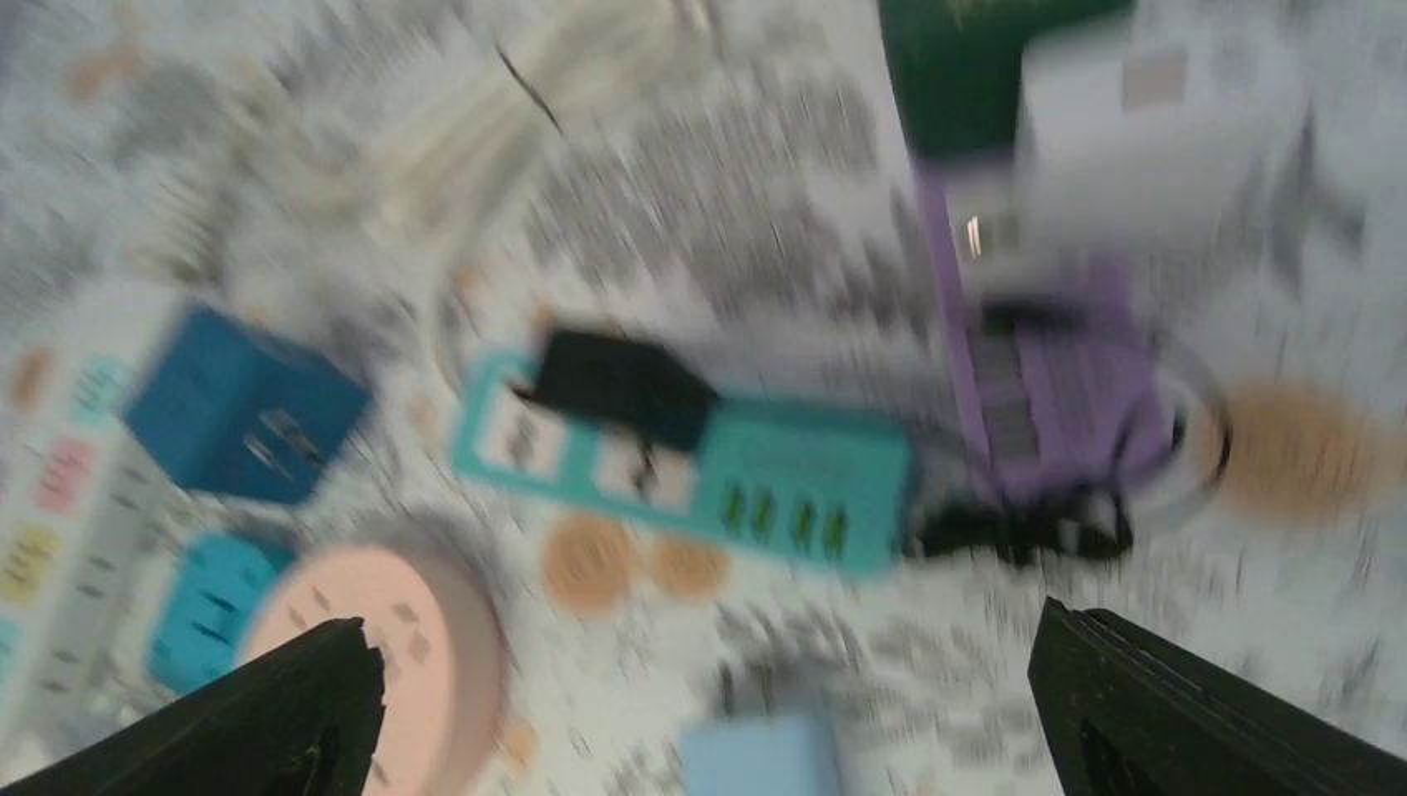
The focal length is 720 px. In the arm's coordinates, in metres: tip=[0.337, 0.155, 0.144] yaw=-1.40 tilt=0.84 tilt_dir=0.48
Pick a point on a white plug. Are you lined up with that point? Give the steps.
White plug: pixel (1165, 111)
Where the gripper would land, going straight down: (874, 660)
Offset right in the image ≈ 0.082 m
Offset up in the image ≈ 0.110 m
Image right, in the arm's axes = (cos(yaw), sin(yaw)) = (cos(-1.40), sin(-1.40)) = (0.170, -0.985)
Image up, in the arm's axes = (-sin(yaw), cos(yaw)) = (0.985, 0.170)
Move = offset right × image right + offset up × image up = 0.082 × (0.170, -0.985) + 0.110 × (0.985, 0.170) = (0.122, -0.062) m
New position = tip + move = (0.337, 0.155) + (0.122, -0.062) = (0.459, 0.093) m
Distance to move = √(0.122² + (-0.062)²) = 0.137 m
Lined up (within 0.02 m)? 0.137 ≥ 0.02, so no
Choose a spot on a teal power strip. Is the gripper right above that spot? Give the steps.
Teal power strip: pixel (793, 488)
Where the gripper would land, going straight down: (874, 660)
Offset right in the image ≈ -0.015 m
Offset up in the image ≈ 0.047 m
Image right, in the arm's axes = (cos(yaw), sin(yaw)) = (cos(-1.40), sin(-1.40)) = (0.170, -0.985)
Image up, in the arm's axes = (-sin(yaw), cos(yaw)) = (0.985, 0.170)
Move = offset right × image right + offset up × image up = -0.015 × (0.170, -0.985) + 0.047 × (0.985, 0.170) = (0.044, 0.023) m
New position = tip + move = (0.337, 0.155) + (0.044, 0.023) = (0.381, 0.178) m
Distance to move = √(0.044² + 0.023²) = 0.050 m
Lined up (within 0.02 m)? 0.050 ≥ 0.02, so no
